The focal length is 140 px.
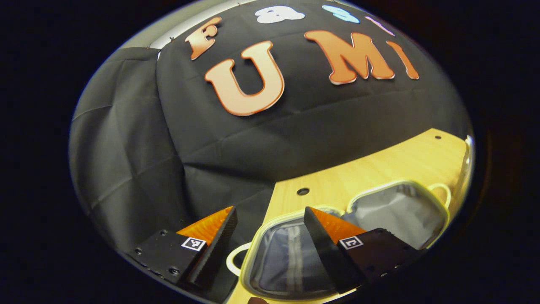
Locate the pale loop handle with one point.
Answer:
[236, 259]

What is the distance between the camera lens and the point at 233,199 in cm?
69.0

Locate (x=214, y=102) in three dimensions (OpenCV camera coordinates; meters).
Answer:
(-0.245, -0.262, 0.518)

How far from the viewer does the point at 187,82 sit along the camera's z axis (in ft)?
1.58

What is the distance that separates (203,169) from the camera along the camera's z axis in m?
0.68

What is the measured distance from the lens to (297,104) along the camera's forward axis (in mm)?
487

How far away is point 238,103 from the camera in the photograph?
1.663 ft

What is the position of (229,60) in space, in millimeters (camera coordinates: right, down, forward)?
(-170, -450, 417)

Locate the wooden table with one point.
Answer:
[371,169]

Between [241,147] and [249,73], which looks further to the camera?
[241,147]

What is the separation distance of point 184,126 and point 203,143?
156 millimetres

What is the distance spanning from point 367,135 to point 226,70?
0.71 meters

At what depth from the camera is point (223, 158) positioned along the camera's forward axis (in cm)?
63.5

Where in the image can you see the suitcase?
(291,257)

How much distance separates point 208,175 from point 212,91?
47.9cm

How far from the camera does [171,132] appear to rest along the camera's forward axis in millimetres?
606

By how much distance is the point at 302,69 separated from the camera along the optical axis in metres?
0.41

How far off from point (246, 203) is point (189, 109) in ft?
2.06

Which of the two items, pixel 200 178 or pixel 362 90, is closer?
pixel 362 90
